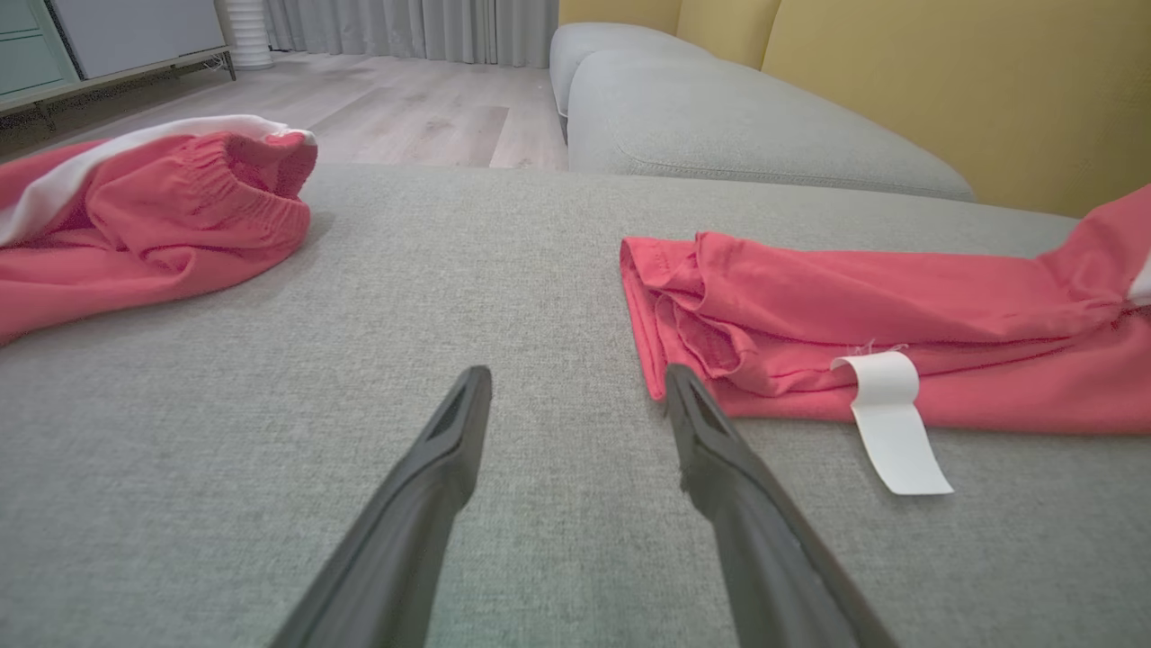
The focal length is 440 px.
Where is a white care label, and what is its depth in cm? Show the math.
Position in the image: (888, 421)
Edge pixels: (867, 354), (927, 494)
Size in the image = √((927 − 867)² + (494 − 354)²) = 152 px
Real size ≈ 5.2 cm
Distance from the camera = focal length × real size ÷ size in the image = 440 × 5.2 ÷ 152 = 15.1 cm
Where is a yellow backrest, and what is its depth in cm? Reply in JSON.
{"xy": [1004, 79], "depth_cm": 62.9}
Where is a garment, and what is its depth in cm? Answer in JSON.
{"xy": [154, 214], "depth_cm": 18.6}
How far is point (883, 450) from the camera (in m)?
0.154
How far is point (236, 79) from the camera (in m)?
2.237
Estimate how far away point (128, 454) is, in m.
0.139
